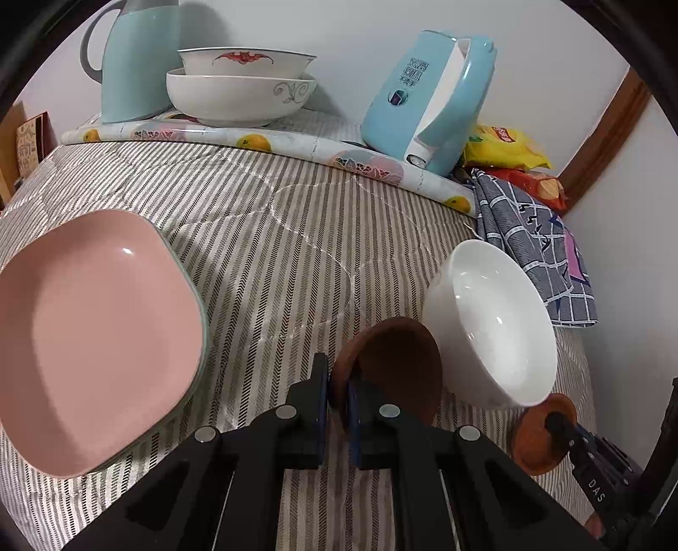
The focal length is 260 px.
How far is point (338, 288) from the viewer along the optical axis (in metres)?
0.185

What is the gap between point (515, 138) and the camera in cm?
30.0

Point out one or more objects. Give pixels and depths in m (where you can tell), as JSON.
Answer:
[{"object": "light blue jug", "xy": [135, 59]}, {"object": "blue kettle", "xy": [428, 101], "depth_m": 0.222}, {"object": "dark brown saucer", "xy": [393, 364], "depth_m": 0.129}, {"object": "large white bowl", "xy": [491, 326], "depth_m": 0.185}, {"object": "pink plate", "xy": [93, 334]}]

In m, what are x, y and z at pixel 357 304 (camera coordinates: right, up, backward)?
(0.016, -0.007, -0.183)

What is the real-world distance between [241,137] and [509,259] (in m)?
0.277

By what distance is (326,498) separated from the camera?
0.367 feet

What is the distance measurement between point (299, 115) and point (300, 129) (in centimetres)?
5.8

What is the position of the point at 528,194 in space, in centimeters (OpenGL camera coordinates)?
(26.9, 13.9, -26.8)

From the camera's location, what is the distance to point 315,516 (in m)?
0.104

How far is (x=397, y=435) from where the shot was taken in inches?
2.56

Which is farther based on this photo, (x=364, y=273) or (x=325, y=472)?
(x=364, y=273)

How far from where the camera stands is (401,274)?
21.0 centimetres

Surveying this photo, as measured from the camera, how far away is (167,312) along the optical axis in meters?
0.125

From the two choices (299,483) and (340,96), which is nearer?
(299,483)

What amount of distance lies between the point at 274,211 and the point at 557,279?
36.5 cm

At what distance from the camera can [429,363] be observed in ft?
0.408

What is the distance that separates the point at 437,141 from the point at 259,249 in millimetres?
225
